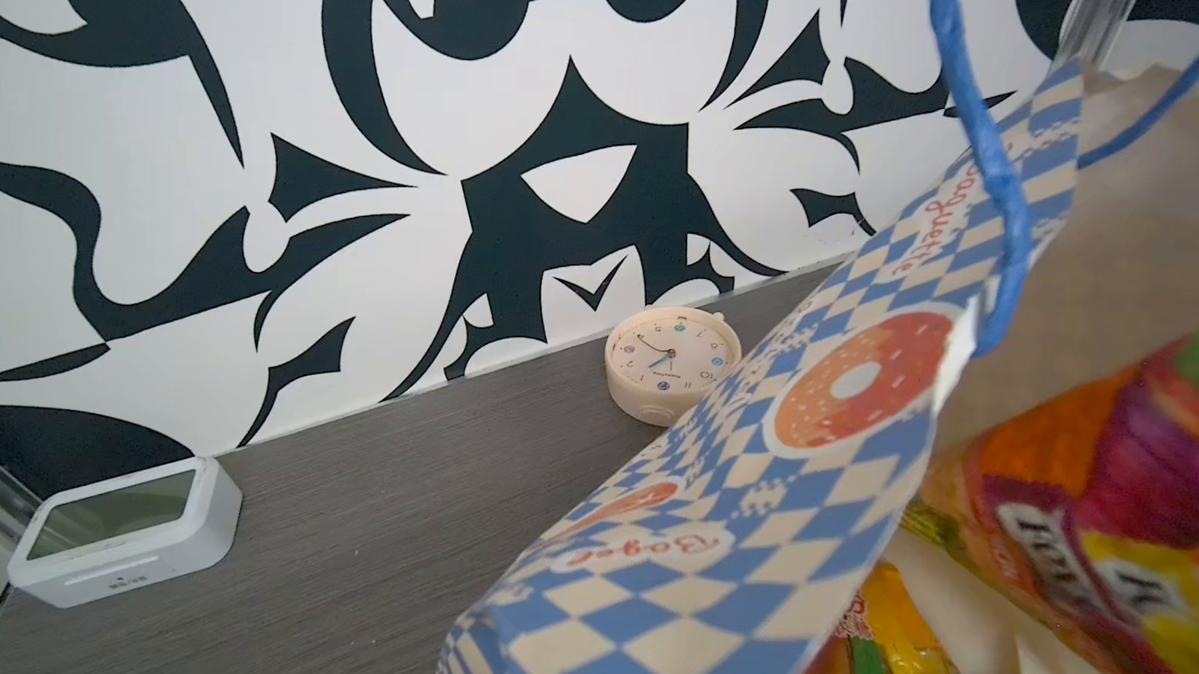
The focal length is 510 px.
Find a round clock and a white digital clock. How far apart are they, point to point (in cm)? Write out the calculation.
Round clock: at (670, 353), depth: about 47.8 cm
White digital clock: at (121, 534), depth: about 38.0 cm
Difference in the image plane: about 45.1 cm
Depth difference = 47.8 - 38.0 = 9.8 cm
Straight-line distance = sqrt(difference in the image plane^2 + depth difference^2) = sqrt(45.1^2 + 9.8^2) = 46.2 cm
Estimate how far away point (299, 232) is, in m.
0.45
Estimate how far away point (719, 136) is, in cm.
52.3
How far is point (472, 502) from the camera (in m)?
0.42
